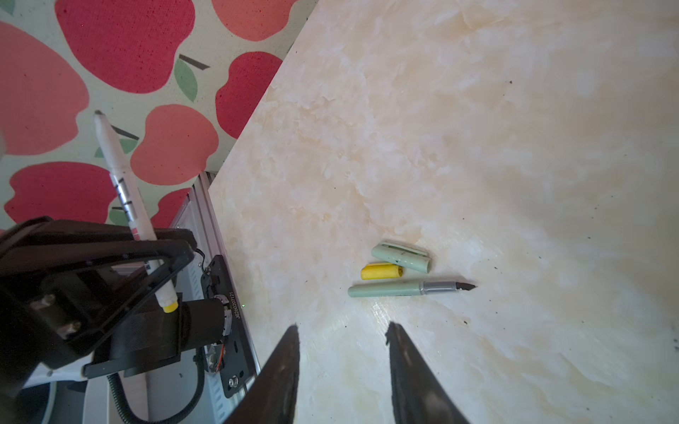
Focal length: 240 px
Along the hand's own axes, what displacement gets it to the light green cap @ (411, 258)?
0.066 m to the right, then 0.055 m down, then 0.112 m forward.
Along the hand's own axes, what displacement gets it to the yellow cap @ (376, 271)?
0.036 m to the right, then 0.078 m down, then 0.121 m forward.
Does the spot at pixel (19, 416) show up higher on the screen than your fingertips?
No.
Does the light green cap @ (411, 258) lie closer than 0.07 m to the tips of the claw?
No.
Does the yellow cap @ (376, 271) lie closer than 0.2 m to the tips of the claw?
Yes.
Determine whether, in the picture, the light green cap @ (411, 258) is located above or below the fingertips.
Above.
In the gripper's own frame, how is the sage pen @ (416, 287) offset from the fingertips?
0.068 m to the right, then 0.073 m down, then 0.095 m forward.
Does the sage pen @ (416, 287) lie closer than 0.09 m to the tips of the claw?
No.
